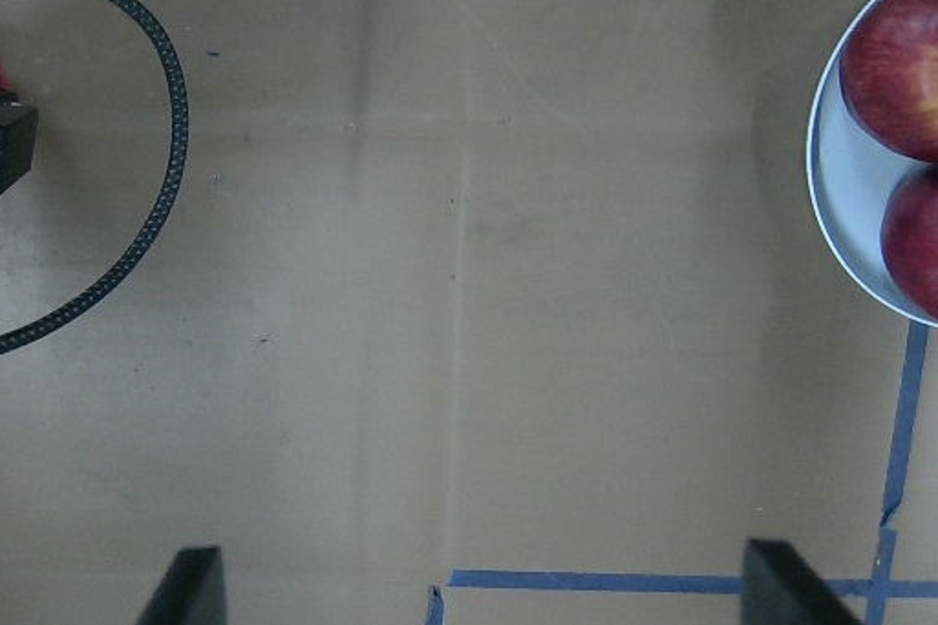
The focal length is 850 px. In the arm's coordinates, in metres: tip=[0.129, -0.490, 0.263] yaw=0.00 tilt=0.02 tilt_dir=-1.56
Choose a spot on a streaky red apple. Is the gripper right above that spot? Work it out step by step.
Streaky red apple: pixel (916, 70)
Where the gripper would land: (443, 311)
Error right in the picture ≈ 0.184 m
Error up in the picture ≈ 0.106 m
Picture right, in the arm's axes = (cos(yaw), sin(yaw)) = (cos(0.00), sin(0.00)) = (1.000, 0.000)
Picture up, in the arm's axes = (-sin(yaw), cos(yaw)) = (0.000, 1.000)
Move = error right * picture right + error up * picture up = 0.184 * (1.000, 0.000) + 0.106 * (0.000, 1.000) = (0.184, 0.106) m
Target = tip + move = (0.129, -0.490) + (0.184, 0.106) = (0.313, -0.384) m
Distance to move = sqrt(0.184^2 + 0.106^2) = 0.212 m
Lined up (within 0.02 m)? 0.212 >= 0.02, so no
